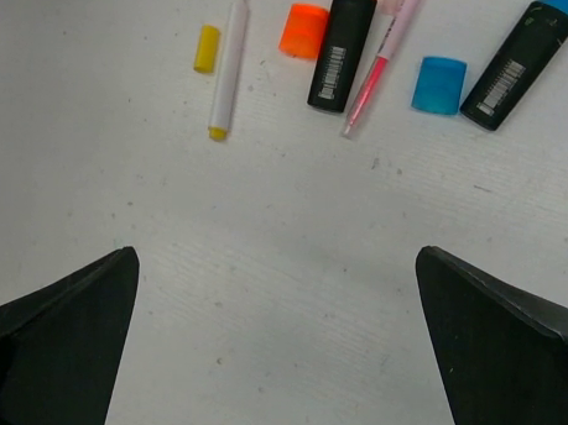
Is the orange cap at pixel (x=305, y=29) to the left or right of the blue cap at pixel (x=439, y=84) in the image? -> Left.
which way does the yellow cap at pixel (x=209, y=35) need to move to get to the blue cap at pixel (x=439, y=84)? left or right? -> Right.
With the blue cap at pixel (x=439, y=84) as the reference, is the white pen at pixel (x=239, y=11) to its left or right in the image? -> Left.
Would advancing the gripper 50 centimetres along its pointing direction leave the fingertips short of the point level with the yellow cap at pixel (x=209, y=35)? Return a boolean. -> False
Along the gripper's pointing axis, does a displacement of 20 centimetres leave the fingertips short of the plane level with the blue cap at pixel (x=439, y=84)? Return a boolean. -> False
